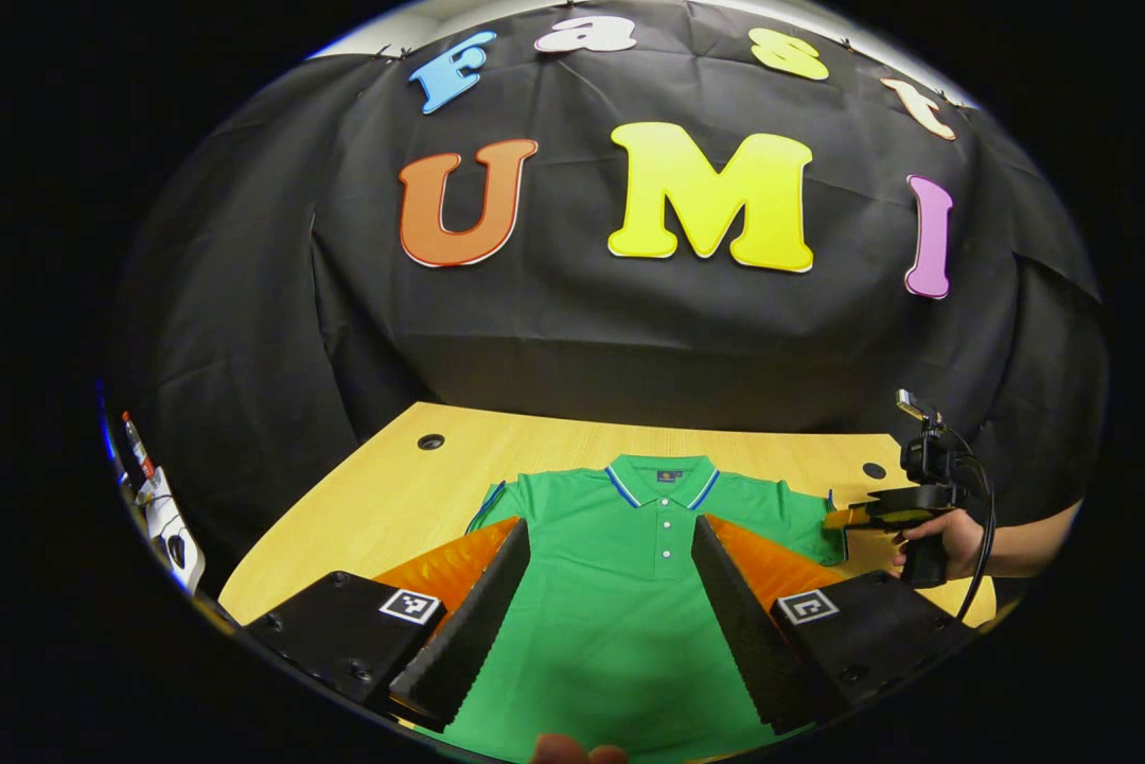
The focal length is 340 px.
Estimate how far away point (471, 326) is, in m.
0.57
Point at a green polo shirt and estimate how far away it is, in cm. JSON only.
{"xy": [619, 571], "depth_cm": 31.8}
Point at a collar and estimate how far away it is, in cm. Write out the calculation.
Pixel: (629, 468)
Edge pixels: (610, 480), (713, 483)
Size in the image = √((713 - 610)² + (483 - 480)²) = 103 px
Physical size ≈ 14.9 cm
Distance = focal length · physical size / size in the image = 340 · 14.9 / 103 = 49.2 cm
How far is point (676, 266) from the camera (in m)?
0.49
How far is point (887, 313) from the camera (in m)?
0.46
